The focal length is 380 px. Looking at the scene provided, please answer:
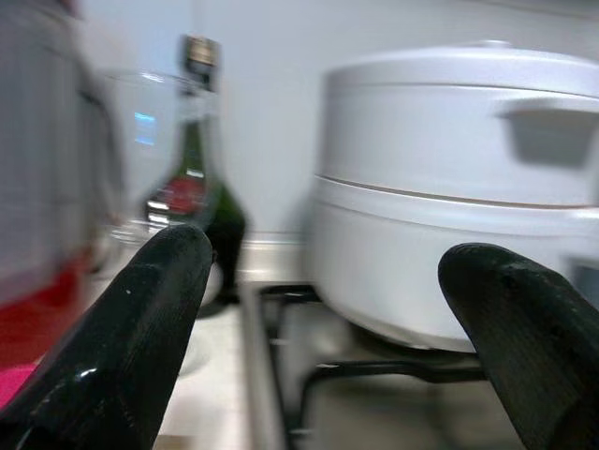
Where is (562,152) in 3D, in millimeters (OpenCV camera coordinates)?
(139, -36, 197)

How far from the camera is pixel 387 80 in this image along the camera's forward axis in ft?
0.706

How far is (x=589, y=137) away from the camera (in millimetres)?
198

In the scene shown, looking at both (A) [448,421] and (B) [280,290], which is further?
(B) [280,290]

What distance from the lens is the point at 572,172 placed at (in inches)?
7.96

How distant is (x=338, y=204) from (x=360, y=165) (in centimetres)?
3.1

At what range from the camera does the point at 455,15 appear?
0.433m

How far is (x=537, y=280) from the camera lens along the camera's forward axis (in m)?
0.071

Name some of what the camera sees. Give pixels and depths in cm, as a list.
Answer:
- green bottle (192, 178): 30.4 cm
- white pot (448, 198): 20.3 cm

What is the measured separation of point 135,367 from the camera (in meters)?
0.058

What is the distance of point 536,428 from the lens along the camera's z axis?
2.67 inches

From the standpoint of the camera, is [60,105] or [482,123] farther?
[60,105]

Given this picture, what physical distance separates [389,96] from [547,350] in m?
0.177

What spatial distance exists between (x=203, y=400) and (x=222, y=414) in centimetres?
1.7

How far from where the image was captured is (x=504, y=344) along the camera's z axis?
75mm

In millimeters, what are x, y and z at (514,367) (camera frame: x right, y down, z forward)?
(42, 28, 73)

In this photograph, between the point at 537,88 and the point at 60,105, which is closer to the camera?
the point at 537,88
